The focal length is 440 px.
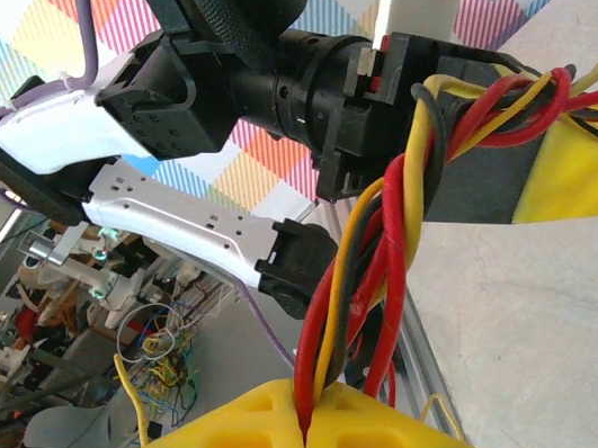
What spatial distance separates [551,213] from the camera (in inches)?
5.74

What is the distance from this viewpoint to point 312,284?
1.422 feet

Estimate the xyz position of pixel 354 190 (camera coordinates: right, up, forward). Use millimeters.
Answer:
(22, 13, 180)

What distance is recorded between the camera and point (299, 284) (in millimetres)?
430

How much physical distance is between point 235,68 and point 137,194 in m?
0.255

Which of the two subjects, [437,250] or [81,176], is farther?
[437,250]

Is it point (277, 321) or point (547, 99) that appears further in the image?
point (277, 321)

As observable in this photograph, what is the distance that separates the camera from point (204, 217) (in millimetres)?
450

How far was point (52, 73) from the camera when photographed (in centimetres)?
65.1

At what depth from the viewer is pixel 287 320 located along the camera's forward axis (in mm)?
641

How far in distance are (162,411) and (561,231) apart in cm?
69.7

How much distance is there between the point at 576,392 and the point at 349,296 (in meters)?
0.308

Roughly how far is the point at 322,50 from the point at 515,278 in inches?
11.47

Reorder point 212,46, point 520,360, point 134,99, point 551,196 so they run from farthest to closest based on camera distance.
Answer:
point 520,360 > point 134,99 > point 212,46 > point 551,196

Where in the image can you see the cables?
(384,233)

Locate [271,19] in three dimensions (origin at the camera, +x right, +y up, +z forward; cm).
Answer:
(-1.2, 9.0, 19.9)

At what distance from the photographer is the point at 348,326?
81 mm

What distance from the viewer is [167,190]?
0.458 meters
